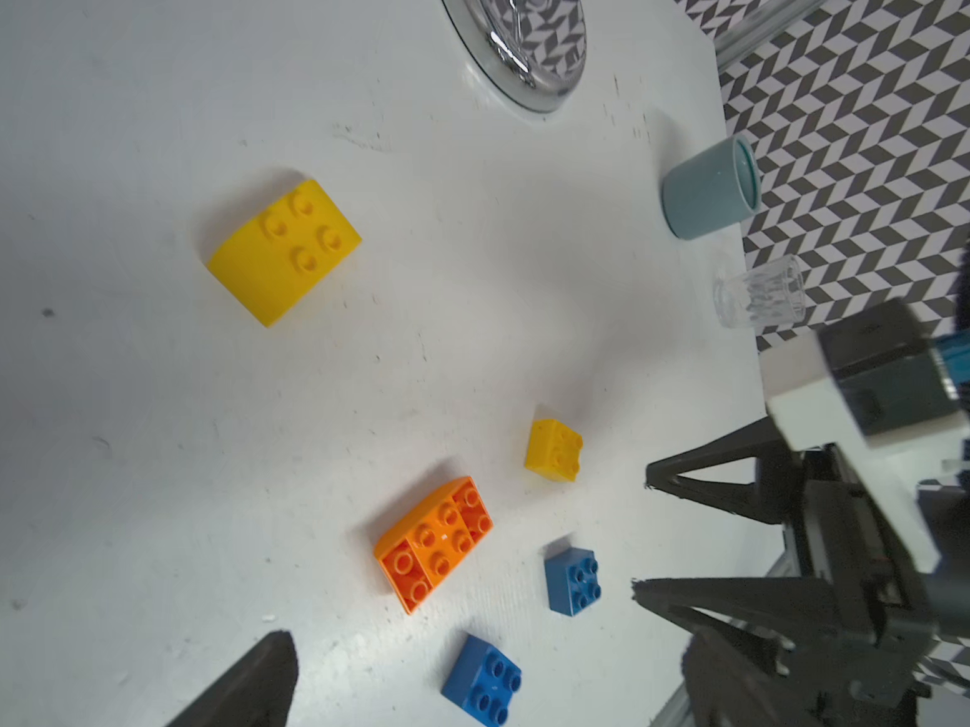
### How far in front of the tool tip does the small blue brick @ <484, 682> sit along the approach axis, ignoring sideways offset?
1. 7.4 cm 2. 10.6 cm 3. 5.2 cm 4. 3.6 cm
1.

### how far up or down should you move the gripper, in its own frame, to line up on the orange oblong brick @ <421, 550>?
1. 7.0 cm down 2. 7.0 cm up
1.

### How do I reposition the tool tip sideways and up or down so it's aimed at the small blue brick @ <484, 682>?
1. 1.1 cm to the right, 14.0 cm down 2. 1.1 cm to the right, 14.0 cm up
1.

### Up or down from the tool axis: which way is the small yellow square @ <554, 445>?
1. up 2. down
2.

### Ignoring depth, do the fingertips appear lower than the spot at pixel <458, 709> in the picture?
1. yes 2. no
2.

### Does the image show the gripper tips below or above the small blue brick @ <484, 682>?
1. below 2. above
2.

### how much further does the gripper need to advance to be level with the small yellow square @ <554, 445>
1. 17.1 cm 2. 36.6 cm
1.

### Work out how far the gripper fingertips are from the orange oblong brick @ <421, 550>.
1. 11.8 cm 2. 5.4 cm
1.

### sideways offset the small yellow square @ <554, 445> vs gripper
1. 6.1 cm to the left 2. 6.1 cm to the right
2.

